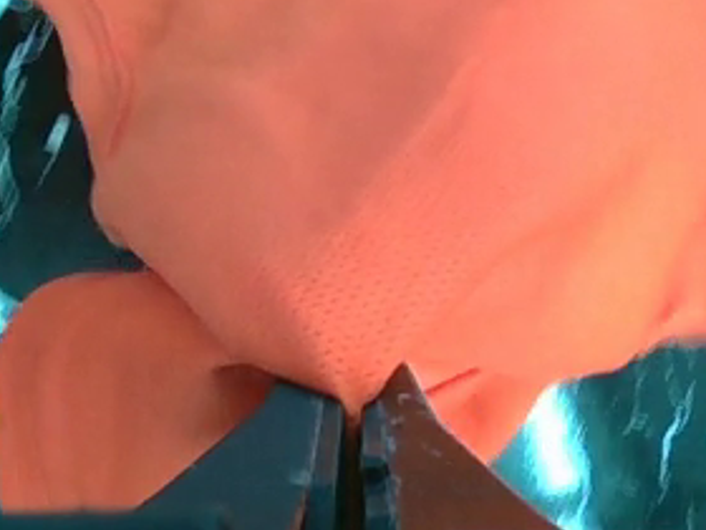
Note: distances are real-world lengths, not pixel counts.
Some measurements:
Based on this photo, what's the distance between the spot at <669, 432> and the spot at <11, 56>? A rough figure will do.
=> 307 millimetres
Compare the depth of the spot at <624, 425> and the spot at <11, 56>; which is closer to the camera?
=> the spot at <11, 56>
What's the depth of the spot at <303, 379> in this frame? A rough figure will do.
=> 123 millimetres
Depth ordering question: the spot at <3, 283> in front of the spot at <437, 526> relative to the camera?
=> no
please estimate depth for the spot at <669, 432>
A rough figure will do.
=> 428 millimetres
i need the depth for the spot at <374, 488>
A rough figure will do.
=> 92 millimetres
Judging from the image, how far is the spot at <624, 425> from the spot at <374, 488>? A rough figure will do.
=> 351 millimetres
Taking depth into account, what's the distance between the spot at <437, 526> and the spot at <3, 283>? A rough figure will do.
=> 280 millimetres
